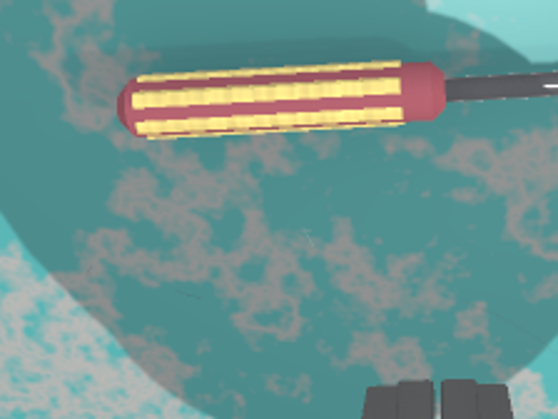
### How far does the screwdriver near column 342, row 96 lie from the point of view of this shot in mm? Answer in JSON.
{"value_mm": 197}

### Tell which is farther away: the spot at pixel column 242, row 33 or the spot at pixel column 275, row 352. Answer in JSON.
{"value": "spot at pixel column 275, row 352"}

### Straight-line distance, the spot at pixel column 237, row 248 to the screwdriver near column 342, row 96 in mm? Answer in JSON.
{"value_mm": 60}

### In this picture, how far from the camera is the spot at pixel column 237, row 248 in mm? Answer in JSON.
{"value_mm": 238}

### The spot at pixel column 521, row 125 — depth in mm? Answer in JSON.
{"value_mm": 208}

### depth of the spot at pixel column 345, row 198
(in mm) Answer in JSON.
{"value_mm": 226}

